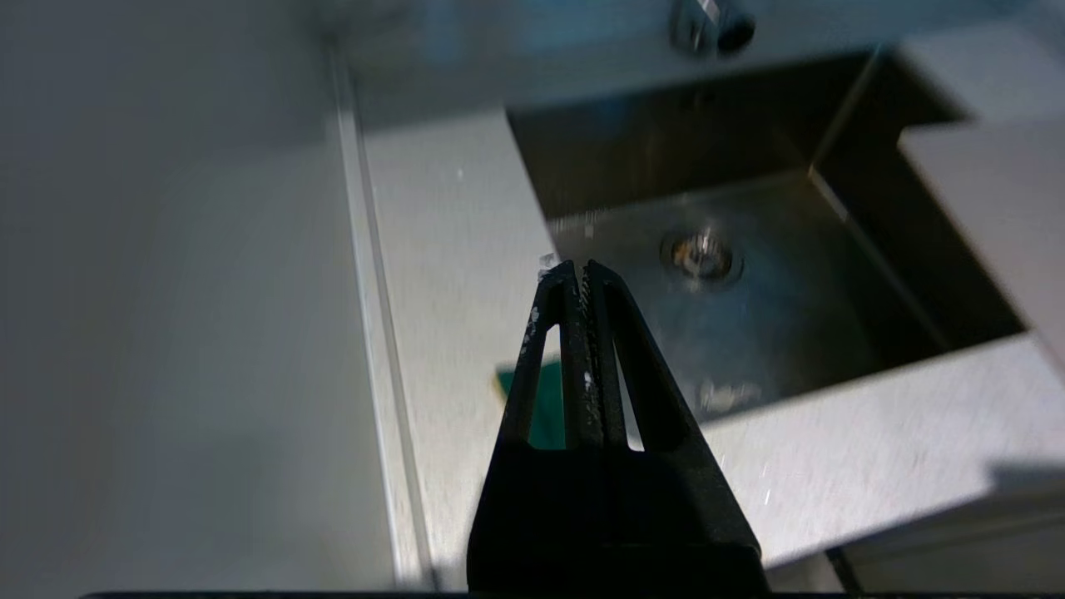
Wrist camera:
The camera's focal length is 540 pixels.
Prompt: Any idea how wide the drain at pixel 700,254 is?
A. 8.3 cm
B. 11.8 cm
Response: B

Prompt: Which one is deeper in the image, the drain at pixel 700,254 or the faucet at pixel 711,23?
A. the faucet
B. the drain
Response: B

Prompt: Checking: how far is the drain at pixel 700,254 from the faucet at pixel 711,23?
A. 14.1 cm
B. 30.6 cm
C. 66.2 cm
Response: B

